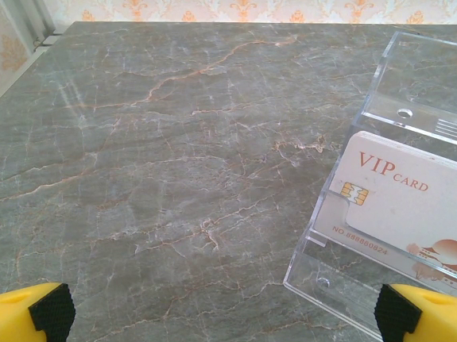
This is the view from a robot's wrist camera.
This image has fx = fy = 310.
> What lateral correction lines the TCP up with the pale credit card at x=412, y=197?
Right 82 millimeters
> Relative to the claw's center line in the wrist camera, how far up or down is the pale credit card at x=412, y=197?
Up 7 millimeters
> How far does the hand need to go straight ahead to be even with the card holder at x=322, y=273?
Roughly 68 millimeters
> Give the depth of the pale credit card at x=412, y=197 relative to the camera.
Roughly 136 millimeters
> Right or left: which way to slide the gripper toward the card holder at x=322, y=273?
Right
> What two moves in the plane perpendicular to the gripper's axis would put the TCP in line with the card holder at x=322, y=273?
Right 55 millimeters, then down 50 millimeters
